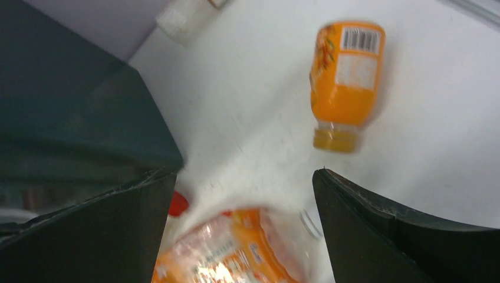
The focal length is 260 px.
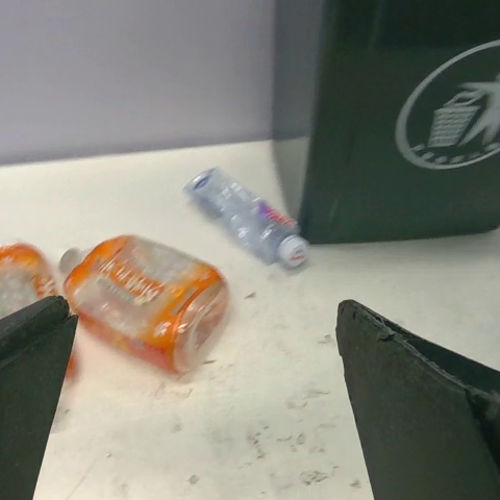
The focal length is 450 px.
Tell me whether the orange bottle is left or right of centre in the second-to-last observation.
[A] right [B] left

A

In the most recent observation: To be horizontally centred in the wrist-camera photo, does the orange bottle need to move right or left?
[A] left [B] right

B

